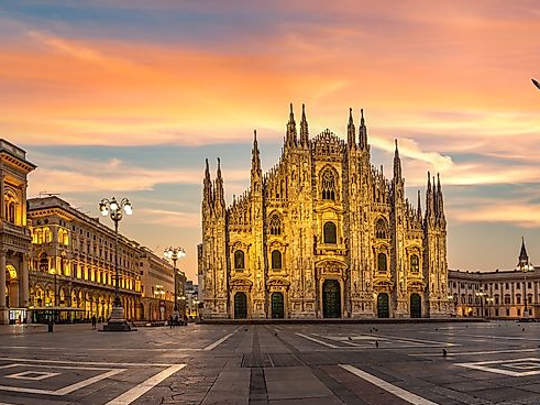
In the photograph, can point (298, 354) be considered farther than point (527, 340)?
No

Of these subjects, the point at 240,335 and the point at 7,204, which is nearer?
the point at 240,335

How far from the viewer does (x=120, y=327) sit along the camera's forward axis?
43160mm

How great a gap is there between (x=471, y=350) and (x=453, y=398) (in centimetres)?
1199

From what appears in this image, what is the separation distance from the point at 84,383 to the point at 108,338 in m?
22.2

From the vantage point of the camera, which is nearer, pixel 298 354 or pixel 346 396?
pixel 346 396

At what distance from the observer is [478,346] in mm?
24619

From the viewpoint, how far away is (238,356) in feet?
67.3

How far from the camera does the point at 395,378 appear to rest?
13.6 m

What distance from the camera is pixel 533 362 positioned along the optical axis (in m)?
16.5

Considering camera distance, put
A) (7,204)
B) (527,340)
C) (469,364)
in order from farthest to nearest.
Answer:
(7,204) → (527,340) → (469,364)

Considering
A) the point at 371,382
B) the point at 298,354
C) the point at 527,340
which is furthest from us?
the point at 527,340

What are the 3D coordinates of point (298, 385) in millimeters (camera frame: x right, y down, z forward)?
(520, 3360, 12452)

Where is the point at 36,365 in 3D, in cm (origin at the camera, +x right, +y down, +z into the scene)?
(-572, 401, 1636)

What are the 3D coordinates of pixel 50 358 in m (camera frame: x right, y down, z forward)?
(-6.26, 4.43, 19.01)

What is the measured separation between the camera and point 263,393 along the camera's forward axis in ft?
37.4

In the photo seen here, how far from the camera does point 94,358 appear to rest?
752 inches

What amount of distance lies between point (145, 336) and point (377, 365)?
911 inches

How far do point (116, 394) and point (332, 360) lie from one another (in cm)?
839

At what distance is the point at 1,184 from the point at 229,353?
62.1 meters

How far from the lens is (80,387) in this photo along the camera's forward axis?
38.9 ft

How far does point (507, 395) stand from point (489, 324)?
225 feet

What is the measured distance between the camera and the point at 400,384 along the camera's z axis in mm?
12452
